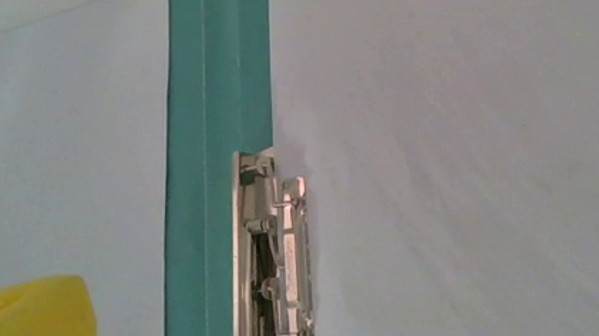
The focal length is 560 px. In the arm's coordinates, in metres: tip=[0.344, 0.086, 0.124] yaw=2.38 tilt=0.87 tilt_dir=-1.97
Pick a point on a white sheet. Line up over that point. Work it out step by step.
White sheet: at (521, 103)
Where the gripper would land: (495, 309)
Gap right in the image ≈ 0.015 m
Gap up in the image ≈ 0.070 m
Image right, in the arm's axes = (cos(yaw), sin(yaw)) = (cos(2.38), sin(2.38)) = (-0.724, 0.690)
Image up, in the arm's axes = (-sin(yaw), cos(yaw)) = (-0.690, -0.724)
Move = gap right × image right + gap up × image up = 0.015 × (-0.724, 0.690) + 0.070 × (-0.690, -0.724) = (-0.059, -0.040) m
New position = tip + move = (0.344, 0.086) + (-0.059, -0.040) = (0.285, 0.046) m
Length of the move = √((-0.059)² + (-0.040)²) = 0.071 m
Lined up before moving (within 0.02 m)? 0.071 ≥ 0.02, so no
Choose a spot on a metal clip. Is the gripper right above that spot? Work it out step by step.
Metal clip: at (275, 280)
Where the gripper would land: (495, 309)
Gap right in the image ≈ -0.084 m
Gap up in the image ≈ 0.010 m
Image right, in the arm's axes = (cos(yaw), sin(yaw)) = (cos(2.38), sin(2.38)) = (-0.724, 0.690)
Image up, in the arm's axes = (-sin(yaw), cos(yaw)) = (-0.690, -0.724)
Move = gap right × image right + gap up × image up = -0.084 × (-0.724, 0.690) + 0.010 × (-0.690, -0.724) = (0.054, -0.065) m
New position = tip + move = (0.344, 0.086) + (0.054, -0.065) = (0.398, 0.021) m
Length of the move = √(0.054² + (-0.065)²) = 0.085 m
Lined up (within 0.02 m)? 0.085 ≥ 0.02, so no
